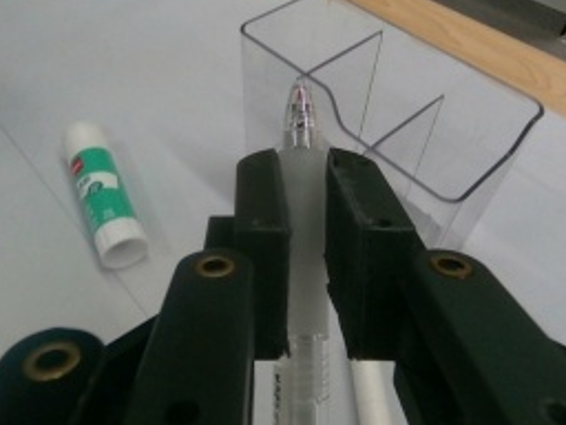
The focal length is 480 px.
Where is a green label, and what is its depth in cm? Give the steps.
Location: (102, 195)
Opposite edges: (80, 194), (117, 179)
Size in pixels = sqrt((117 - 80)^2 + (194 - 179)^2) = 40 px
Physical size ≈ 2.1 cm
Depth = focal length * physical size / size in pixels = 480 * 2.1 / 40 = 25.2 cm
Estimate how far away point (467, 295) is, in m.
0.062
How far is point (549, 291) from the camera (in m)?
0.249
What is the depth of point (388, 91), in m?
0.255
